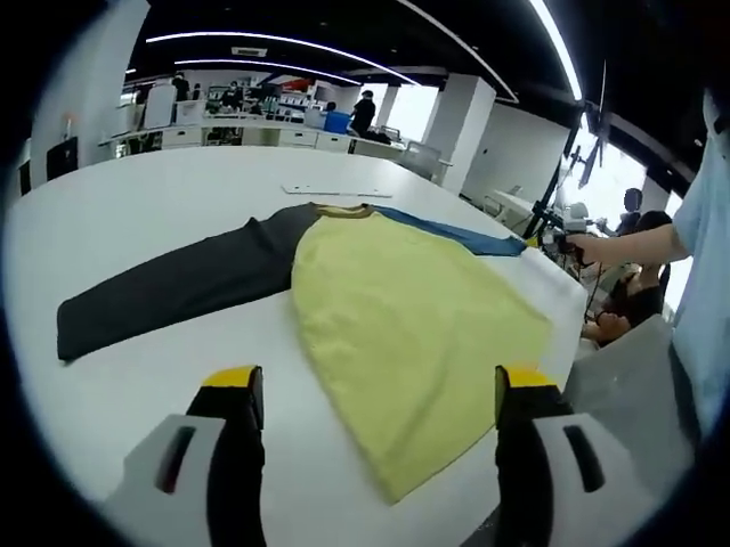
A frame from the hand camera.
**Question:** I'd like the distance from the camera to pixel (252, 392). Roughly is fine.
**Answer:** 8 cm

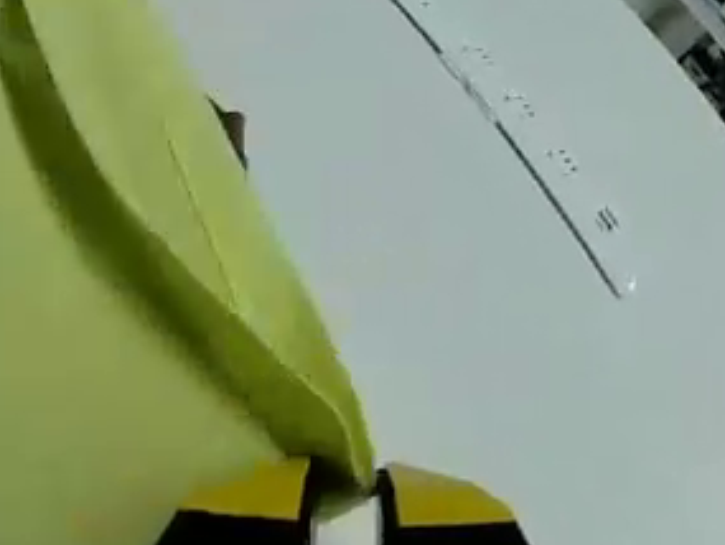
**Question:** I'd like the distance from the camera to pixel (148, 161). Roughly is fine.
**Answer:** 14 cm

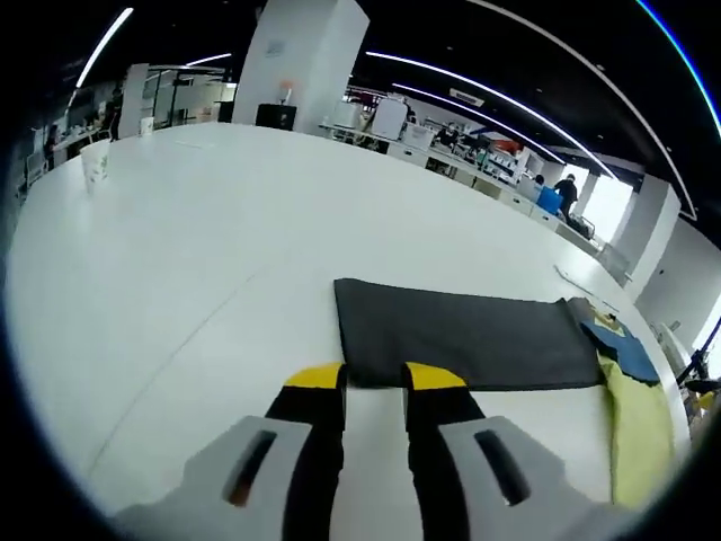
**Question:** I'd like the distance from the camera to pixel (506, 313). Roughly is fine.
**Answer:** 22 cm

